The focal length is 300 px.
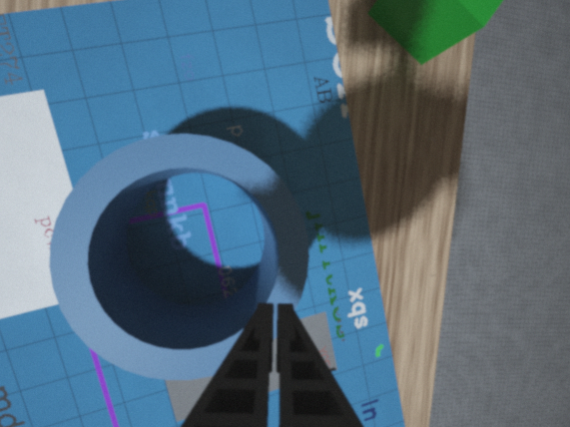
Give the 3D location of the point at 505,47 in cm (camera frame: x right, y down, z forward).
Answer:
(80.6, -60.9, 112.8)

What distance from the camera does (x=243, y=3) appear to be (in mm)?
163

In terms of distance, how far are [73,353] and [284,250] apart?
0.134 meters

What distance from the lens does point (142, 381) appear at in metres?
0.170

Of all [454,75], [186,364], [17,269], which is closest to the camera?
[186,364]

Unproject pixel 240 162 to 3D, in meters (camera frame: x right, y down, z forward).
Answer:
(-0.019, -0.021, 0.123)

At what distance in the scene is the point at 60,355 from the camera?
160 mm

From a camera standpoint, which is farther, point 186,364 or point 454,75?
point 454,75

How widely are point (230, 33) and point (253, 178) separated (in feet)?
0.307

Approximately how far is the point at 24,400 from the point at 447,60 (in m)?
0.315

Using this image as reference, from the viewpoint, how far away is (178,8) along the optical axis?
0.513ft

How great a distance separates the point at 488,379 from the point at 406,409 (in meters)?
1.378

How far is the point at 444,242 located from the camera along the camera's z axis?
204mm

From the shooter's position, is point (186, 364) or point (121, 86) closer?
point (186, 364)

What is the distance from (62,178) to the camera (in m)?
0.152

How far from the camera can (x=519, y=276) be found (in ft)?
4.043

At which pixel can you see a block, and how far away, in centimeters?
[439,7], 14.9 centimeters

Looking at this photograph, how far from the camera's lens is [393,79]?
0.186 m
